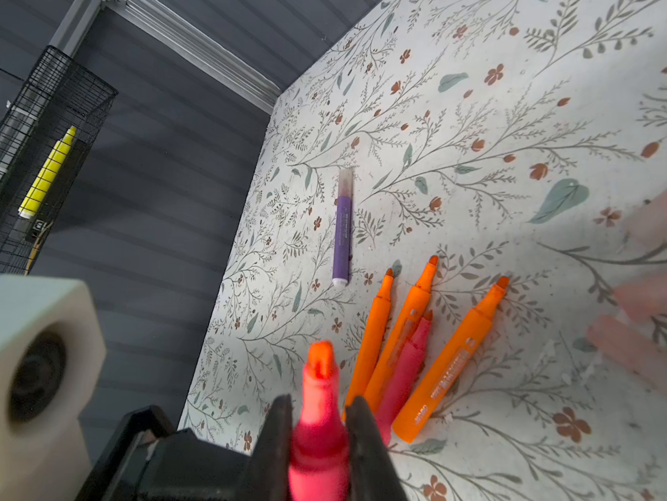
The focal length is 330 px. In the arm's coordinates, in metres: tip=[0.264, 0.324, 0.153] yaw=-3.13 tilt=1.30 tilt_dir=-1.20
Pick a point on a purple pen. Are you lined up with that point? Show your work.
Purple pen: pixel (341, 236)
Spot straight below the gripper: (326, 417)
Error right in the picture ~ -0.121 m (measured parallel to the ground, though from here the point appears right of the landing spot)
Error up in the picture ~ 0.188 m
Picture right, in the arm's axes = (cos(yaw), sin(yaw)) = (cos(-3.13), sin(-3.13)) = (-1.000, -0.012)
Picture up, in the arm's axes = (-sin(yaw), cos(yaw)) = (0.012, -1.000)
Move = error right * picture right + error up * picture up = -0.121 * (-1.000, -0.012) + 0.188 * (0.012, -1.000) = (0.123, -0.187) m
Goal = tip + move = (0.264, 0.324) + (0.123, -0.187) = (0.387, 0.137) m
Length of the move = sqrt(0.123**2 + (-0.187)**2) = 0.224 m
Lined up (within 0.02 m)? 0.224 >= 0.02, so no
